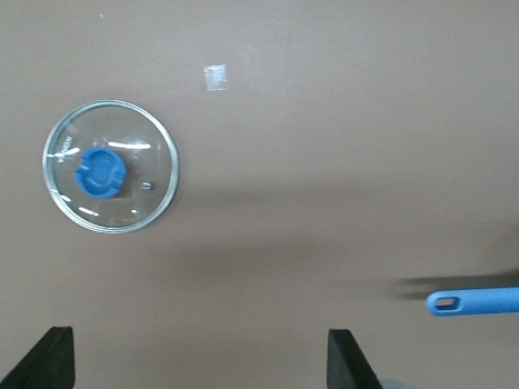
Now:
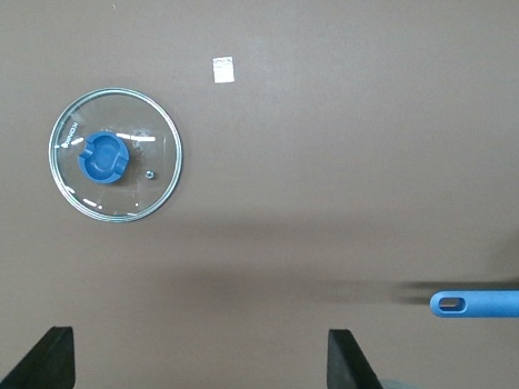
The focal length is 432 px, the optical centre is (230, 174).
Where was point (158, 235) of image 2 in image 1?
[157, 243]
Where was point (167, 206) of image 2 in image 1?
[165, 214]
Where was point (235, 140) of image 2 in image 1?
[230, 147]
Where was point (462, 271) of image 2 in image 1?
[457, 266]
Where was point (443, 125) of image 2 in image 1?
[436, 124]
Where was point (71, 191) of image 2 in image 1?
[66, 200]
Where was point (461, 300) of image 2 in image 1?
[456, 299]
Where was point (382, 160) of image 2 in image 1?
[377, 162]
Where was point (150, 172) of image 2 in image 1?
[147, 183]
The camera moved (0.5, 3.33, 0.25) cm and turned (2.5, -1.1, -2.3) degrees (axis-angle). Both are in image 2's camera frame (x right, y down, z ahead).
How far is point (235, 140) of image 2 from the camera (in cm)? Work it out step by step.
In image 1: (230, 147)
Lens distortion: small
With the camera's turn undone = (230, 147) rotated by (-2.5, 1.1, 2.3) degrees = (239, 166)
Parallax in y = 166 - 140 = 26 px
Pixels from centre = 166 - 174 = -8 px
Depth = (focal length × move down - pixels from centre × move ahead) / parallax = (432 × 3.33 - (-8) × 0.25) / 26 = (1438.56 - (-2)) / 26 = 1440.56 / 26 = 55.4 cm
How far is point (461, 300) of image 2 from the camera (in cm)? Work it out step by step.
In image 1: (456, 299)
Lens distortion: small
With the camera's turn undone = (456, 299) rotated by (-2.5, 1.1, 2.3) degrees = (464, 331)
Parallax in y = 331 - 300 = 31 px
Pixels from centre = 331 - 174 = 157 px
Depth = (focal length × move down - pixels from centre × move ahead) / parallax = (432 × 3.33 - 157 × 0.25) / 31 = (1438.56 - 39.25) / 31 = 1399.31 / 31 = 45.1 cm
